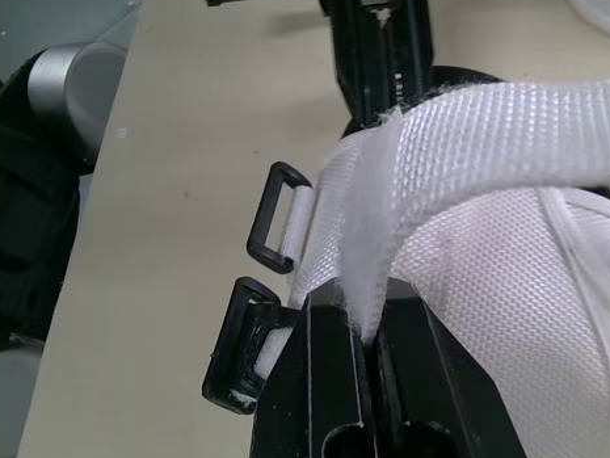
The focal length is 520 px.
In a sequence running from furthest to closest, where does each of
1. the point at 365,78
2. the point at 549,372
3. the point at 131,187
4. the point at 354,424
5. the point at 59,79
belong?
the point at 59,79 > the point at 131,187 > the point at 365,78 > the point at 549,372 > the point at 354,424

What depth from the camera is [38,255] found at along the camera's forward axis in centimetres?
33.7

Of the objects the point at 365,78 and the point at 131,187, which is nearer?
the point at 365,78

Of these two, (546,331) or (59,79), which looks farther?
(59,79)

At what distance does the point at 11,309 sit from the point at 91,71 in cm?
17.4

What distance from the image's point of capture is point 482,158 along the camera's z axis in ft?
0.23

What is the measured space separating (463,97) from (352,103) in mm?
90

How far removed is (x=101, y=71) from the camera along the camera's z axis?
1.263 feet

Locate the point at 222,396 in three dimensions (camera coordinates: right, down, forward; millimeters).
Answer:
(-21, 43, 130)

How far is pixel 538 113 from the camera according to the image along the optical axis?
0.07m

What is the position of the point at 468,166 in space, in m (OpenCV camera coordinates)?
(0.022, -0.008, 0.069)

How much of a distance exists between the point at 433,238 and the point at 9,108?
36.1 centimetres

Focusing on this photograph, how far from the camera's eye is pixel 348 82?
0.524 feet

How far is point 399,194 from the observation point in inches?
2.81

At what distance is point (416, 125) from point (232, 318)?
0.07 metres

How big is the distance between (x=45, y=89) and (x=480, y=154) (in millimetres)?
377

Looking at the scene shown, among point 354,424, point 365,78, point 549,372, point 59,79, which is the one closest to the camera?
point 354,424

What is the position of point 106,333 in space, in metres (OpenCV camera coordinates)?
(-0.076, 0.041, 0.199)

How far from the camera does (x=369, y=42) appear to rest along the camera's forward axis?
0.515 feet

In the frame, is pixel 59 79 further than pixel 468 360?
Yes

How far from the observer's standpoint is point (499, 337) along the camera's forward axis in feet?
0.37

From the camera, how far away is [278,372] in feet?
0.23

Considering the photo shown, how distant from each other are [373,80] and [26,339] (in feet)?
0.99
